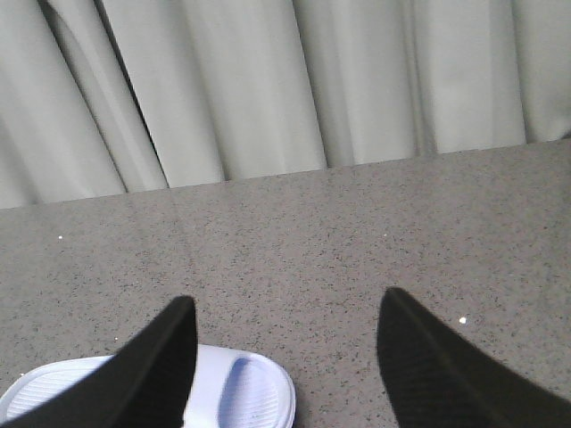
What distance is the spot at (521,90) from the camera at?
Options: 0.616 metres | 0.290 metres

0.616 metres

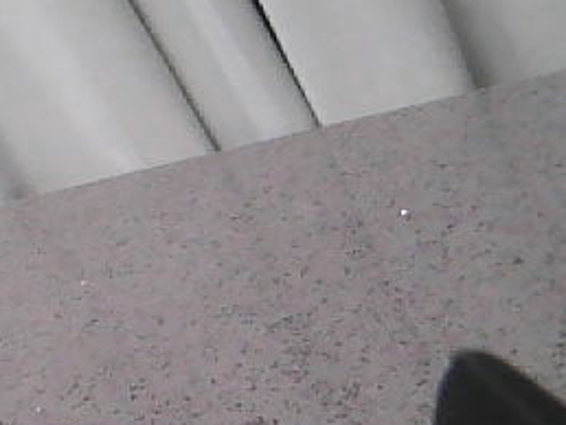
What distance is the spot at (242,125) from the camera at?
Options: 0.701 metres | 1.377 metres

0.701 metres

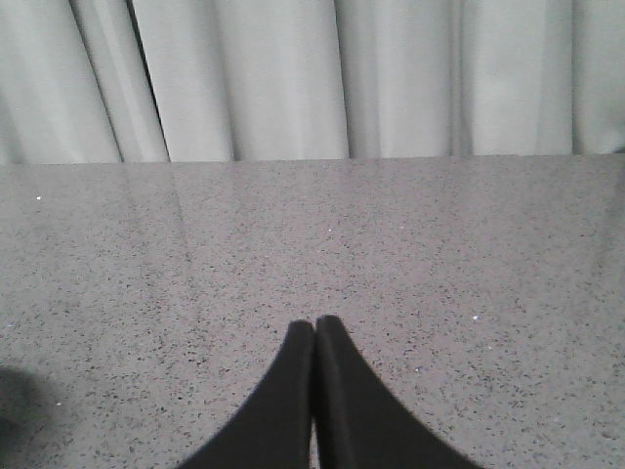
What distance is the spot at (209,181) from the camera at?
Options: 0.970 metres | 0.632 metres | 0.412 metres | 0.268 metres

0.632 metres

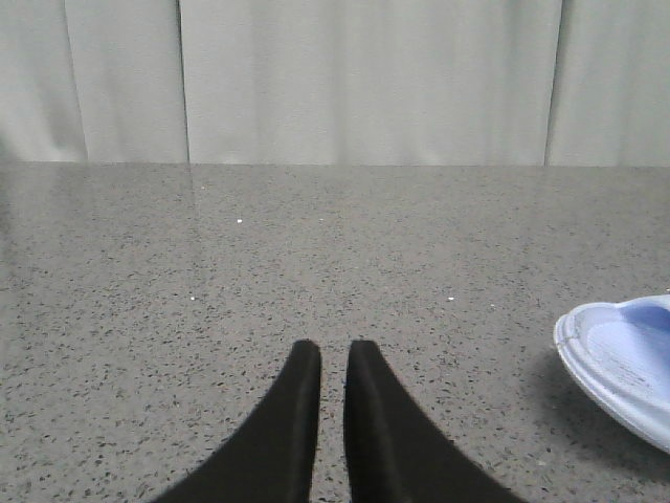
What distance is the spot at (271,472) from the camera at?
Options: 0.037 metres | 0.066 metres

0.066 metres

